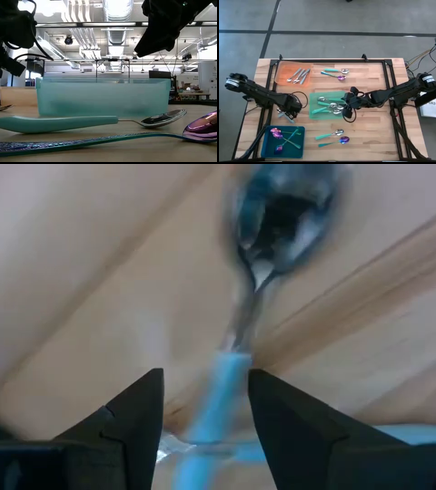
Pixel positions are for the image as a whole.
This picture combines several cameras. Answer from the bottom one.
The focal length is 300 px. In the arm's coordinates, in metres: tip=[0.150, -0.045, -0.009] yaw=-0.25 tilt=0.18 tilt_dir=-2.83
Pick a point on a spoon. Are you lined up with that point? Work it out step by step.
Spoon: pixel (286, 209)
Going straight down, the gripper lands at: (208, 373)
Error right in the picture: about 0.020 m
Error up in the picture: about 0.060 m
Picture right, in the arm's axes = (cos(yaw), sin(yaw)) = (cos(-0.25), sin(-0.25)) = (0.969, -0.247)
Picture up, in the arm's axes = (-sin(yaw), cos(yaw)) = (0.247, 0.969)
Move = error right * picture right + error up * picture up = 0.020 * (0.969, -0.247) + 0.060 * (0.247, 0.969) = (0.034, 0.053) m
Target = tip + move = (0.150, -0.045) + (0.034, 0.053) = (0.184, 0.008) m
Length of the move = sqrt(0.034^2 + 0.053^2) = 0.063 m
Lined up (within 0.02 m)? 0.063 >= 0.02, so no
